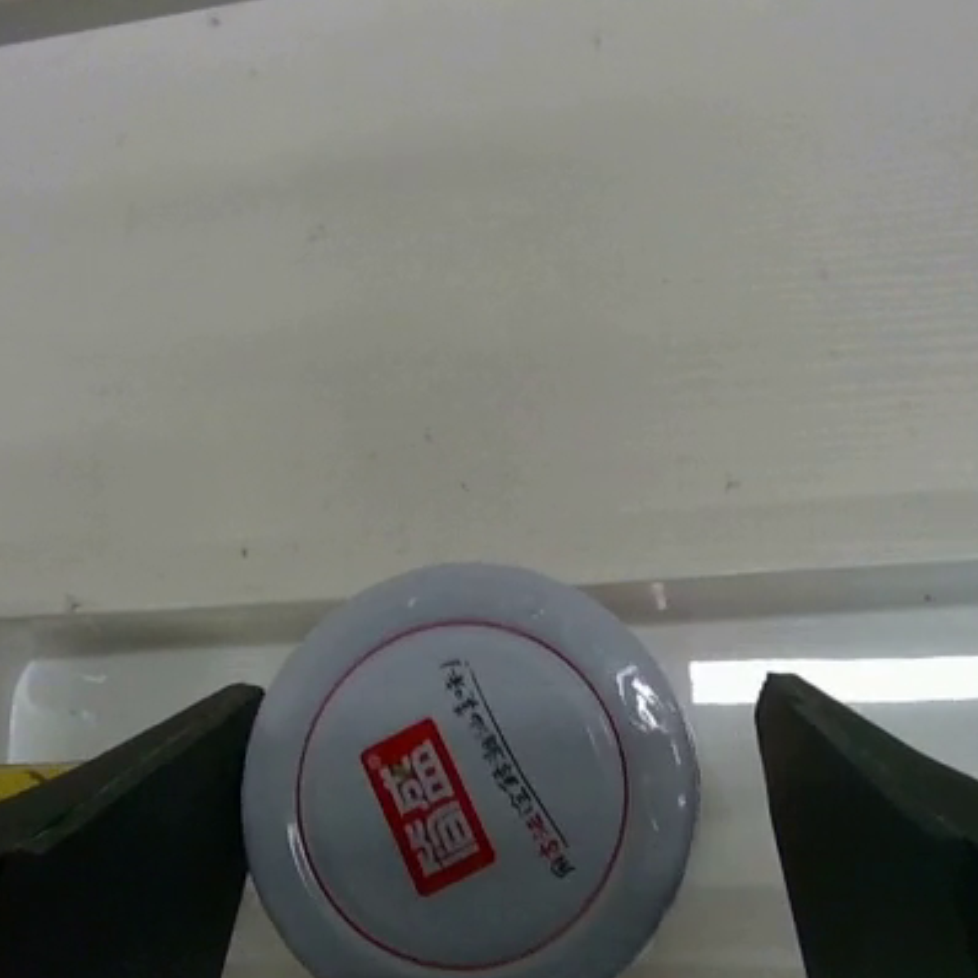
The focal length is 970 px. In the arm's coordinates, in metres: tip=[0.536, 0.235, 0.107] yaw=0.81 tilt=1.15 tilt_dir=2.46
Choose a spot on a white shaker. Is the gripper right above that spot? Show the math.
White shaker: at (470, 797)
Spot straight below the gripper: (512, 701)
Offset right in the image ≈ 0.000 m
Offset up in the image ≈ -0.016 m
Image right, in the arm's axes = (cos(yaw), sin(yaw)) = (cos(0.81), sin(0.81)) = (0.689, 0.724)
Image up, in the arm's axes = (-sin(yaw), cos(yaw)) = (-0.724, 0.689)
Move = offset right * image right + offset up * image up = 0.000 * (0.689, 0.724) + (-0.016) * (-0.724, 0.689) = (0.012, -0.011) m
Target = tip + move = (0.536, 0.235) + (0.012, -0.011) = (0.548, 0.224) m
Distance to move = sqrt(0.012^2 + (-0.011)^2) = 0.016 m
Lined up (within 0.02 m)? 0.016 < 0.02, so yes
